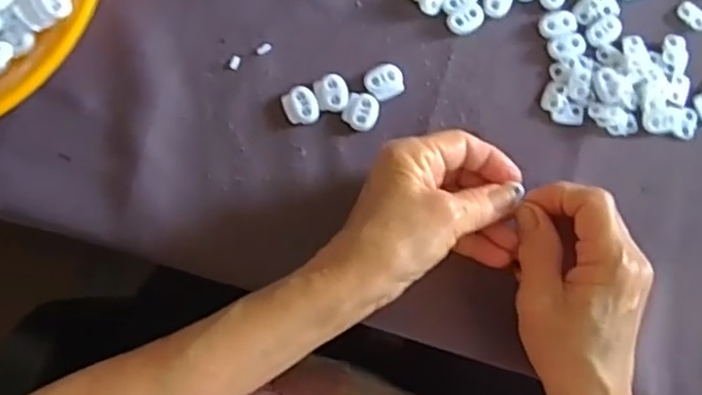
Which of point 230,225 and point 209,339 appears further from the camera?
point 230,225

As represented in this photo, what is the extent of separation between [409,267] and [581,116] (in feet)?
0.527

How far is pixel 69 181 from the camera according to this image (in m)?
0.400

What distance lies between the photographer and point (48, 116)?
1.329ft

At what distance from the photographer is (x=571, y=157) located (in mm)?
411

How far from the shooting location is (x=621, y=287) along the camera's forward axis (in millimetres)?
332

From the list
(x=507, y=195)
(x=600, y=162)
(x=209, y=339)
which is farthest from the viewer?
(x=600, y=162)

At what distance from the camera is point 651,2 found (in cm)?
42.9

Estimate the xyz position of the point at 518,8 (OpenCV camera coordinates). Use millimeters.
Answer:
(104, -118, 423)

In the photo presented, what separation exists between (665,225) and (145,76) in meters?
0.326

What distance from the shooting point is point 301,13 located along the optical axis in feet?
1.383

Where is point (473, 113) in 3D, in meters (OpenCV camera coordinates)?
(0.075, -0.052, 0.416)

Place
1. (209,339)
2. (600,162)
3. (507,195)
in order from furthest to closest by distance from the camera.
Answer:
(600,162) → (507,195) → (209,339)

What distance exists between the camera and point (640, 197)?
41.2 cm

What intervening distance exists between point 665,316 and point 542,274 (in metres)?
0.102

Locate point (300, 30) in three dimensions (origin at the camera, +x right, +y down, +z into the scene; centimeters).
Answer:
(-3.1, -10.3, 41.9)

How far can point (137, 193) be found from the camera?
1.307ft

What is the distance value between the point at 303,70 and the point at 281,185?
72 millimetres

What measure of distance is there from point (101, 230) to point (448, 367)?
0.364 meters

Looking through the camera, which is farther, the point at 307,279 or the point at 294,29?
the point at 294,29

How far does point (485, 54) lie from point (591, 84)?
67 millimetres

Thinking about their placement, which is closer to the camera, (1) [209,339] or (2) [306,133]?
(1) [209,339]

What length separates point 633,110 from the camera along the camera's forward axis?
412 mm
